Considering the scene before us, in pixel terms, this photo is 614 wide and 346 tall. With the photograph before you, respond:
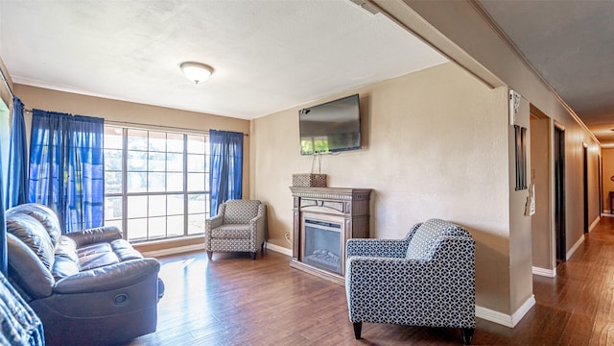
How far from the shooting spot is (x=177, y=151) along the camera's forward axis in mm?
5043

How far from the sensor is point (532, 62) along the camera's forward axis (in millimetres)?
2861

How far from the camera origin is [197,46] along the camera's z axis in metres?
2.59

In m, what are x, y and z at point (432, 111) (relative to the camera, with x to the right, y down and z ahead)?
(1.28, -0.62, 3.00)

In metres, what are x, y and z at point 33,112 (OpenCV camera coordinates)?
(-3.40, -0.74, 3.66)

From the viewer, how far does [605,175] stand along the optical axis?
9375 mm

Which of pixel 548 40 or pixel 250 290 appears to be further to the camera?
pixel 250 290

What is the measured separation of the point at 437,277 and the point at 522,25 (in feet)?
6.44

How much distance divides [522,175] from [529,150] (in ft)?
1.31

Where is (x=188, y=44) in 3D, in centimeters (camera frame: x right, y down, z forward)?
(-103, -111, 256)

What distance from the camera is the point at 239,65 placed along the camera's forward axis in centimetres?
305

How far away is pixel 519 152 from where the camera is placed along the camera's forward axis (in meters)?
2.69

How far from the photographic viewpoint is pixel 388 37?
7.95 feet

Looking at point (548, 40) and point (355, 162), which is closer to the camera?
point (548, 40)

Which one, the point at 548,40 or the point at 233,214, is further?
the point at 233,214

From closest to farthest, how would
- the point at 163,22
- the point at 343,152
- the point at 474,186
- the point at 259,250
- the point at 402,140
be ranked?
the point at 163,22 < the point at 474,186 < the point at 402,140 < the point at 343,152 < the point at 259,250

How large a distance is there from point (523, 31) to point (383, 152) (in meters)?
1.66

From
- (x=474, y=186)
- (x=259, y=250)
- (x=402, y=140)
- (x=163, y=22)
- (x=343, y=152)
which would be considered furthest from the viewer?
(x=259, y=250)

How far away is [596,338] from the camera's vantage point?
2.28 m

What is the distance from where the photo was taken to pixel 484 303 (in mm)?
2631

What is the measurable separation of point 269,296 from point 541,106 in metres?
3.74

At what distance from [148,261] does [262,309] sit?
3.75 ft

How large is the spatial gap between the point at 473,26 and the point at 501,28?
47 centimetres
